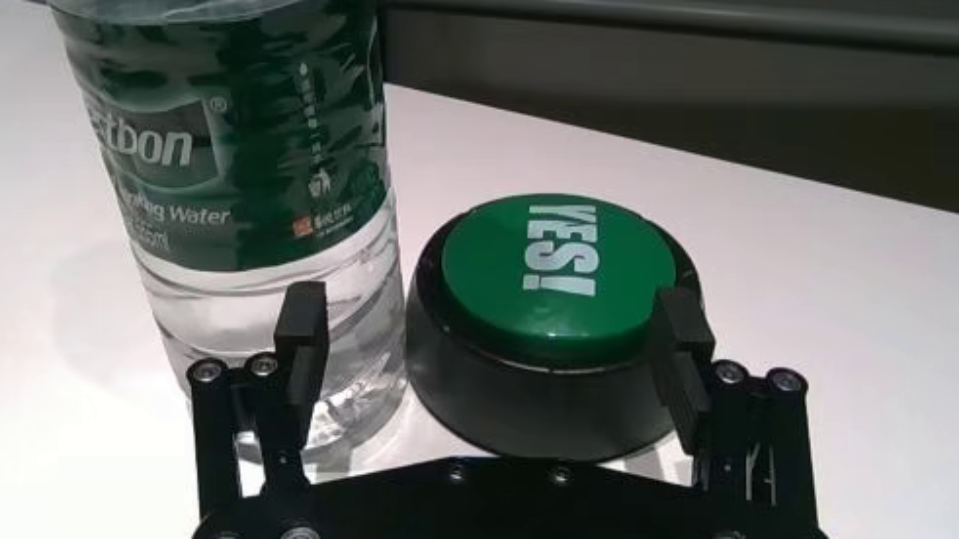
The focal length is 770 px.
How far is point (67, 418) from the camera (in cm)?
21.9
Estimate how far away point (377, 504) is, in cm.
10.8
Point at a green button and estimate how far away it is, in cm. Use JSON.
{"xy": [557, 272], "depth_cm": 21.2}
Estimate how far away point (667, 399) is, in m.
0.160
